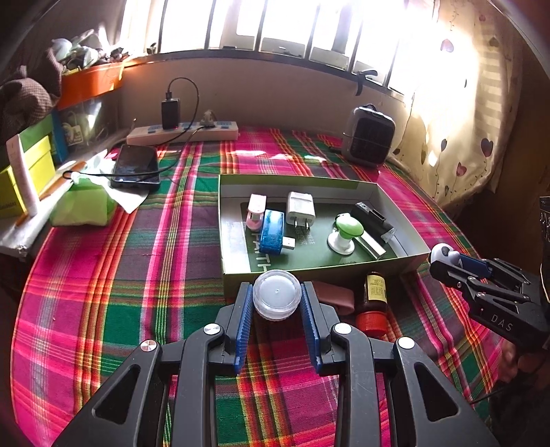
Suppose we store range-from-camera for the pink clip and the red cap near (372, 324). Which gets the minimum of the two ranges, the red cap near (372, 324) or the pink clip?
the red cap
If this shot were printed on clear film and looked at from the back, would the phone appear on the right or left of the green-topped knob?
right
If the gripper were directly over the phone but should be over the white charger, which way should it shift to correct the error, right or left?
right
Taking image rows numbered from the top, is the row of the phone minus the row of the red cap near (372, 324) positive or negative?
negative
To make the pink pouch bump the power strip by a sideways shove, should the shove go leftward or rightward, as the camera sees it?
leftward
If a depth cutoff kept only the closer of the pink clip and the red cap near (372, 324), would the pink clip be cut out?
yes
